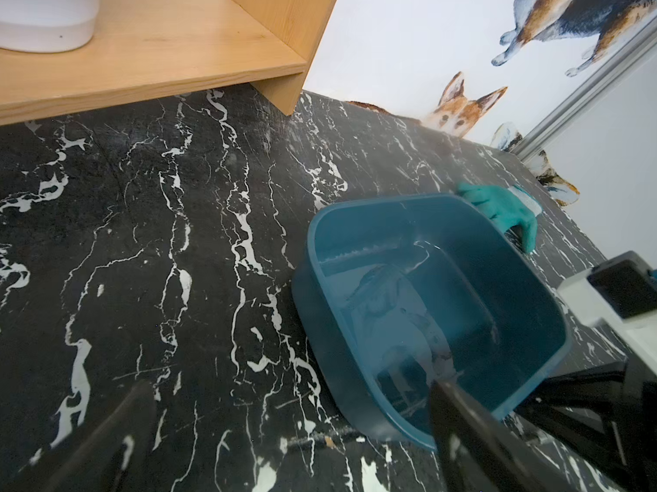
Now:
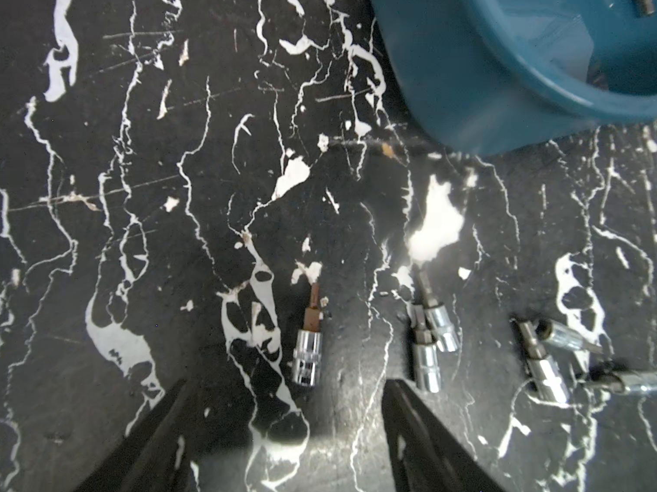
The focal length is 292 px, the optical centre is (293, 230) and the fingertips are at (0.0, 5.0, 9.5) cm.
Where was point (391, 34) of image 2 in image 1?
[318, 350]
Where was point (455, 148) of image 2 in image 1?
[371, 436]
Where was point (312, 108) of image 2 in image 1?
[273, 415]
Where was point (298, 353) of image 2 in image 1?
out of view
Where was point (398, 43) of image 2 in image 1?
[322, 357]
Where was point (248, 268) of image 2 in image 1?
out of view
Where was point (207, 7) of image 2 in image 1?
[196, 342]
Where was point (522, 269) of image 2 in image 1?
out of view
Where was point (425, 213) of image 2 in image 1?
out of view
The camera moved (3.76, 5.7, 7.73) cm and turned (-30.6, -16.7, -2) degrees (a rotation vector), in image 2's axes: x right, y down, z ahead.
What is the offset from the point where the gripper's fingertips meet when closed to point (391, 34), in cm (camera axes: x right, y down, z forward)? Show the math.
In image 1: (318, 350)
Lens distortion: small, but non-square pixels can throw off triangulation
Depth by eye ≈ 13.1 cm
Right of the camera ≈ 4.4 cm
Down from the camera ≈ -8.3 cm
Offset = (right, down, depth) − fingertips = (4.4, -8.3, 13.1) − (0.0, 5.0, 9.5) = (4.4, -13.3, 3.6) cm
Would closing now pinch that exact spot? no
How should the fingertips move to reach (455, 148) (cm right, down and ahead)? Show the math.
In image 1: (371, 436)
Lens distortion: small, but non-square pixels can throw off triangulation
Depth by eye ≈ 13.6 cm
Right of the camera ≈ 7.5 cm
Down from the camera ≈ -3.6 cm
Offset = (right, down, depth) − fingertips = (7.5, -3.6, 13.6) − (0.0, 5.0, 9.5) = (7.5, -8.6, 4.1) cm
Would closing now pinch that exact spot? no
